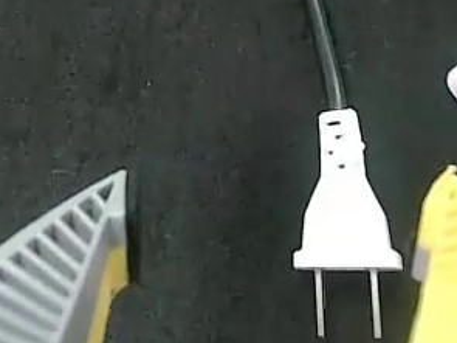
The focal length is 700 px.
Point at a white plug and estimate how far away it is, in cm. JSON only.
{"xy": [346, 225], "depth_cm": 16.2}
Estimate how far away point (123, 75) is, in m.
0.18
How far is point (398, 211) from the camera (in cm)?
17.6
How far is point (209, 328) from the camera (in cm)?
17.2
